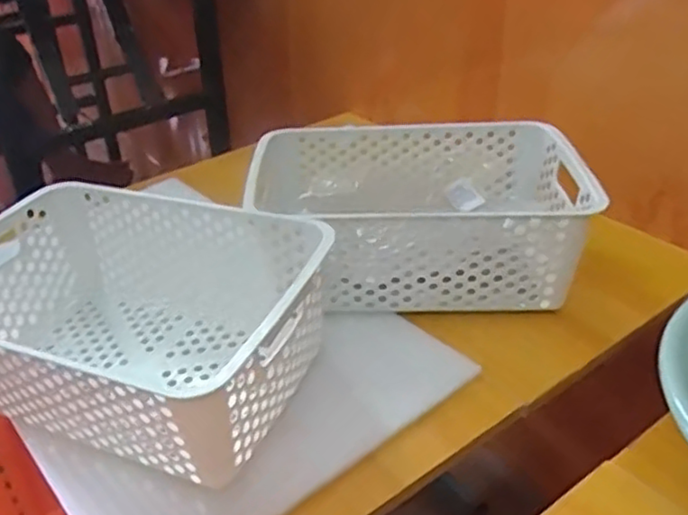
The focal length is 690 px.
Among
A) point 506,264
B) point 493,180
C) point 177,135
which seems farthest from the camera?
point 177,135

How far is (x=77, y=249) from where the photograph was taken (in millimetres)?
669

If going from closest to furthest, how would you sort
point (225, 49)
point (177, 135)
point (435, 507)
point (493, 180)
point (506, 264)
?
point (506, 264) < point (493, 180) < point (435, 507) < point (225, 49) < point (177, 135)

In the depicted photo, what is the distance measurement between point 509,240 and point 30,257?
43.3 centimetres

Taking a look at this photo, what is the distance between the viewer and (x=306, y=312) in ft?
1.736

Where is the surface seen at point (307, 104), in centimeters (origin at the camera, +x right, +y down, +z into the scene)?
(-7.4, -31.2, 140.9)

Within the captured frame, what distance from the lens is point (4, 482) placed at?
0.896 metres

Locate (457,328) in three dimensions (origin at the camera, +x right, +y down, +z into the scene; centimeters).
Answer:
(10.3, 6.4, 63.4)

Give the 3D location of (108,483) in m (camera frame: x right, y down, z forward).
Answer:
(-0.168, 0.161, 0.490)

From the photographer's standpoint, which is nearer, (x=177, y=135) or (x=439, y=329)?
(x=439, y=329)

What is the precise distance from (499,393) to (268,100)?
0.979m

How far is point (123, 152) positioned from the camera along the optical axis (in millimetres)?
1802

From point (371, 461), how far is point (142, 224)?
0.312 metres

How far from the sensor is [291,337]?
50.8 cm

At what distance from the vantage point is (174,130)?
6.435 feet

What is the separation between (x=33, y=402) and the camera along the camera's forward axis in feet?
1.657

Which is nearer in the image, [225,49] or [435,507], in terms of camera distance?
[435,507]

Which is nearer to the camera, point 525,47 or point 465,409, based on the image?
point 465,409

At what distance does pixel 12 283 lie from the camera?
2.020ft

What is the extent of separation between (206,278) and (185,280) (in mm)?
24

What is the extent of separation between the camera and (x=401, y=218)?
1.919 ft

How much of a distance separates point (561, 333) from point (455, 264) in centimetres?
11.3

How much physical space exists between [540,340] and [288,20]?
893mm
